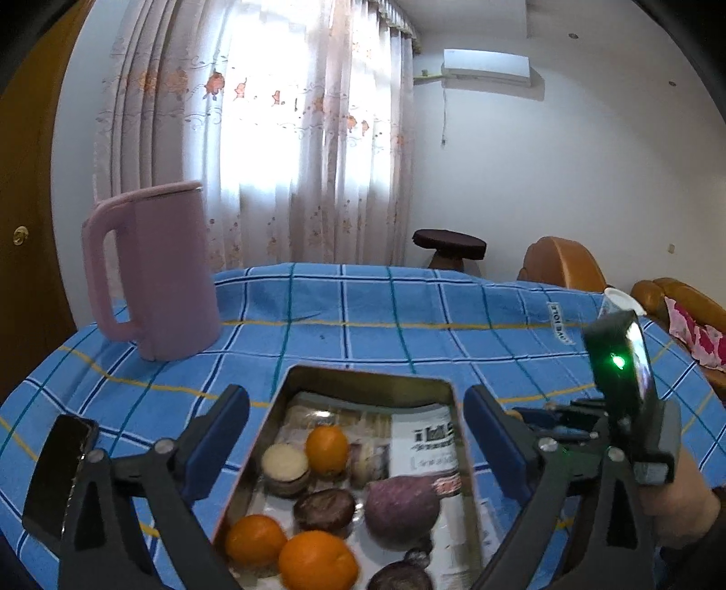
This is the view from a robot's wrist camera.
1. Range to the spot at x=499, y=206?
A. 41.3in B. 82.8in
B
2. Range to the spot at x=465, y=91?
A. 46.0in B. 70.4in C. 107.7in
B
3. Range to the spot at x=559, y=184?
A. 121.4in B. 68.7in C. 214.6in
B
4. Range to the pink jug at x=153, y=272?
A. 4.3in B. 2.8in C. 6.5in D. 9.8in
D
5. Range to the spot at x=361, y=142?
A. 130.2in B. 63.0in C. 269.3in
B
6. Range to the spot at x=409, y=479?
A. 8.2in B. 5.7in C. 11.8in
B
